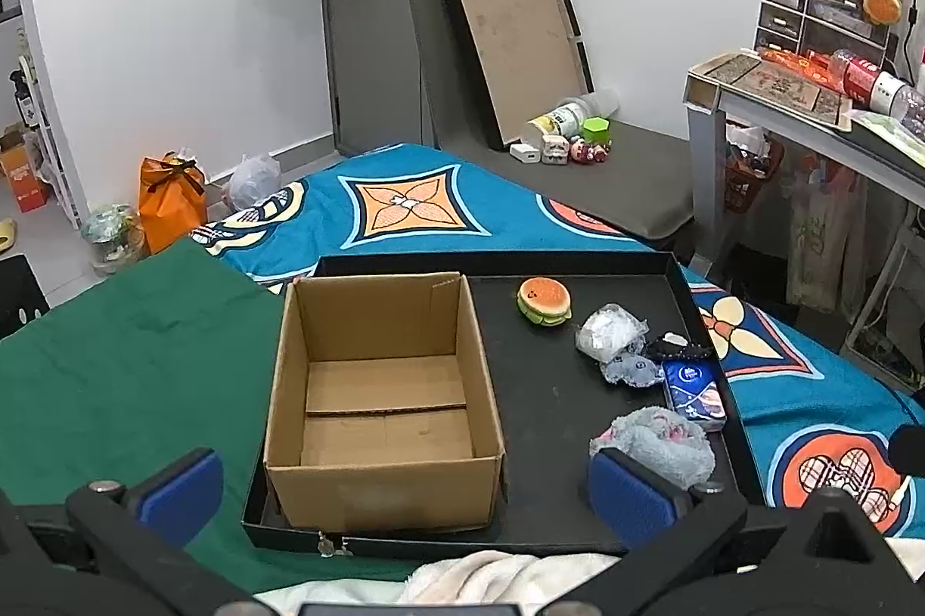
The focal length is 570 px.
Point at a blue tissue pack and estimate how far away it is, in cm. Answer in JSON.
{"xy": [692, 391], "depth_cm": 46.9}
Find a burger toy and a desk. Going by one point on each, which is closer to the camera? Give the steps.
Burger toy: at (542, 303), depth: about 55.8 cm
Desk: at (870, 137), depth: about 44.2 cm
Depths: 44.2 < 55.8
Closer: desk
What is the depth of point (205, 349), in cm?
58.5
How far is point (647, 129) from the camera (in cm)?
108.9
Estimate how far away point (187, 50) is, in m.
1.431
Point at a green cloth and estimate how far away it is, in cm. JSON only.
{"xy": [37, 387], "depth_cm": 54.3}
